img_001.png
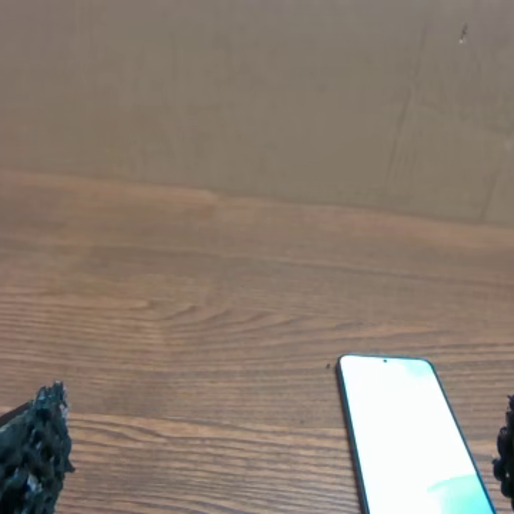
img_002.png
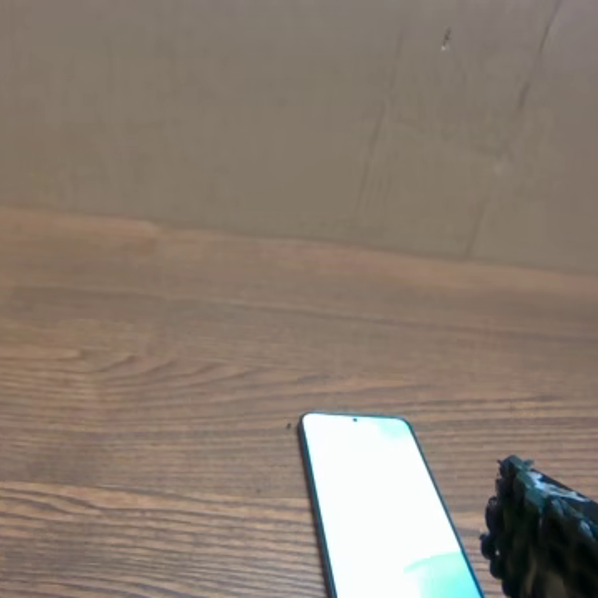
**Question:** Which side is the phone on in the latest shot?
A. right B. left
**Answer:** A

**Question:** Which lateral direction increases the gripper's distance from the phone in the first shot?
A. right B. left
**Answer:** B

